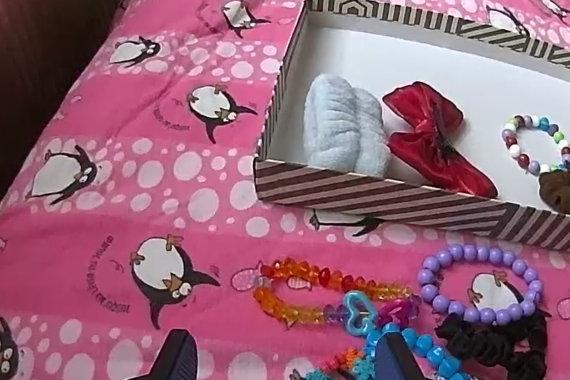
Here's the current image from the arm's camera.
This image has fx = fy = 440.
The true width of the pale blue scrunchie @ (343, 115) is 4.9 centimetres.
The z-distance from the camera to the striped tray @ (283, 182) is 24.7 centimetres.
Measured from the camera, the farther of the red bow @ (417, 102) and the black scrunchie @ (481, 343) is the red bow.
